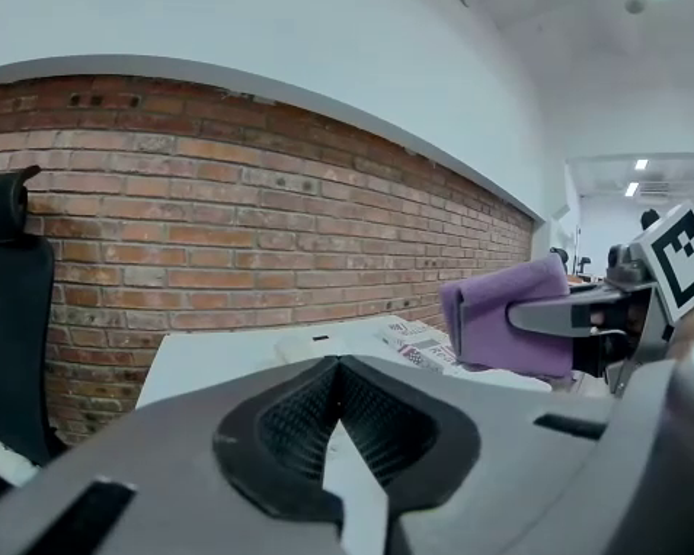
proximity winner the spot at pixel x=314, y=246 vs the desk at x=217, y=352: desk at x=217, y=352
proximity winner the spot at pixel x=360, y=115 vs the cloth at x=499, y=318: cloth at x=499, y=318
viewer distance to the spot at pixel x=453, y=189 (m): 1.034
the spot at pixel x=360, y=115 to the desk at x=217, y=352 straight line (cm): 77.1
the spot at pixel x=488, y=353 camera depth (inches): 8.5
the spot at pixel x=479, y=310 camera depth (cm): 20.6
